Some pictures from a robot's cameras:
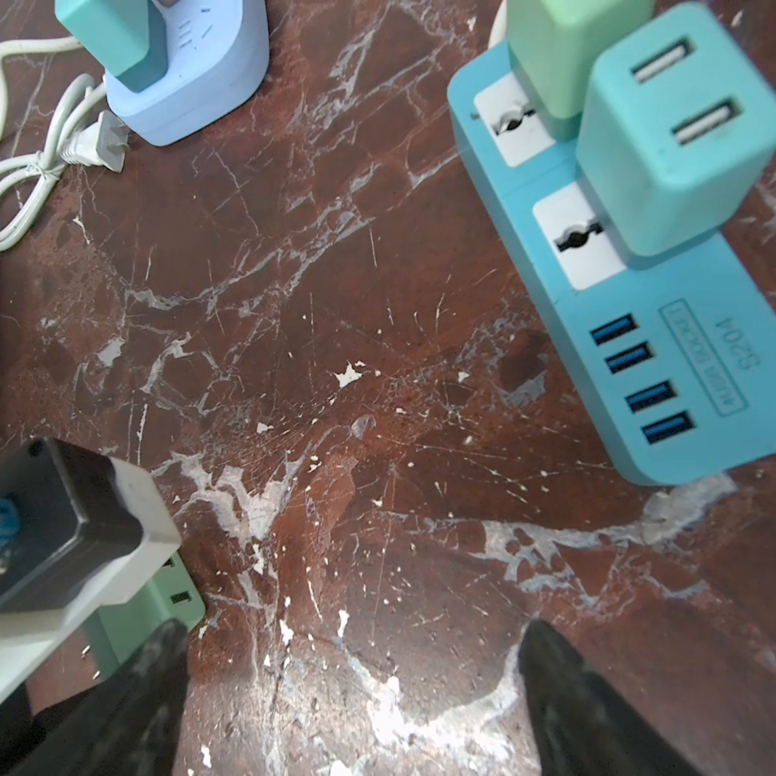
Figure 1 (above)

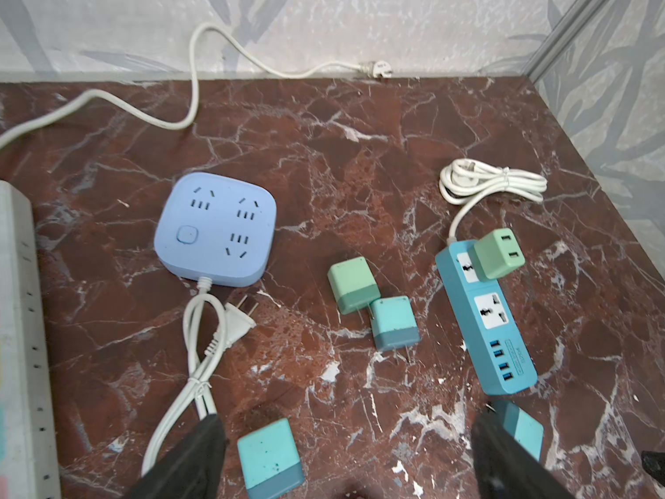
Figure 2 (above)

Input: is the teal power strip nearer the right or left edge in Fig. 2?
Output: Right.
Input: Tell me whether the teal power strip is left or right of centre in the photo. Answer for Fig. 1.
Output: Right.
